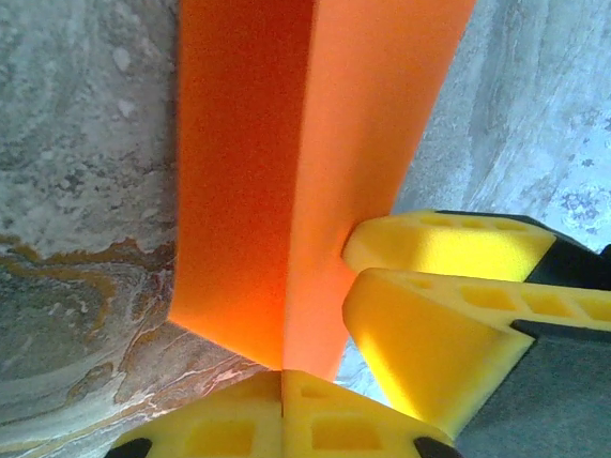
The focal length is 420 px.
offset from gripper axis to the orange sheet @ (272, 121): left by 0.002 metres, up by 0.058 metres
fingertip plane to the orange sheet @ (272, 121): 0.006 metres
